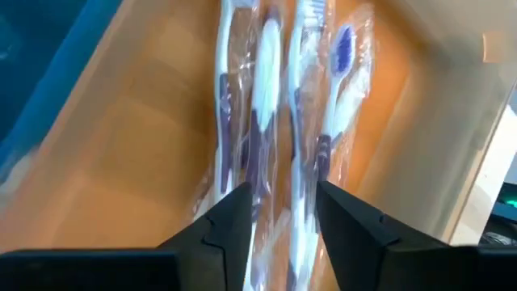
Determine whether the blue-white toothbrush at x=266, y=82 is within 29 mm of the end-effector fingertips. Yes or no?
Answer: no
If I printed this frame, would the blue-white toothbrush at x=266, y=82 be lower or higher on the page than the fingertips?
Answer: higher
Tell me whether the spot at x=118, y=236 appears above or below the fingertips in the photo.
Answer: below
